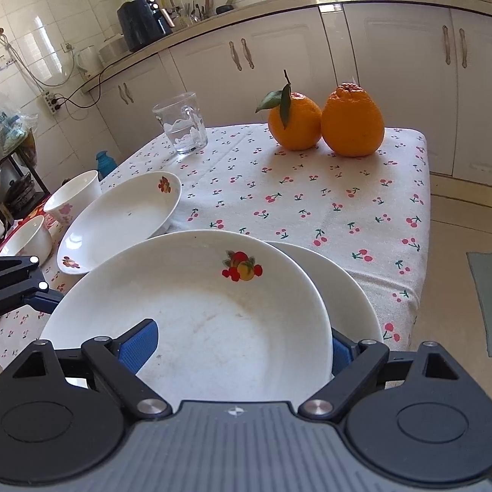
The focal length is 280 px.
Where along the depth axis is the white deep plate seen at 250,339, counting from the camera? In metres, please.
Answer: 0.149 metres
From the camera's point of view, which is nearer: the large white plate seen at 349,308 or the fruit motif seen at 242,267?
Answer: The large white plate
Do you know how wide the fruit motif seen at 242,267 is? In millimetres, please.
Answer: 16 millimetres
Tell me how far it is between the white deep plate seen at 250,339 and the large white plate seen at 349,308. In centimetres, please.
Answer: 5.7 centimetres
